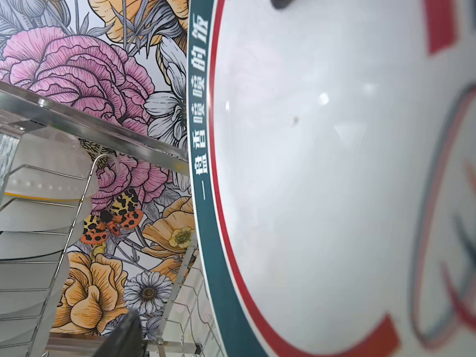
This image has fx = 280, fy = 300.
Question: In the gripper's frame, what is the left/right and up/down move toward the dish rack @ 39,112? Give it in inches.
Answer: You'd move 5.7 in left and 1.0 in up.

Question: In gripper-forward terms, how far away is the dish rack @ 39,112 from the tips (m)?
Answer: About 0.159 m along the axis.

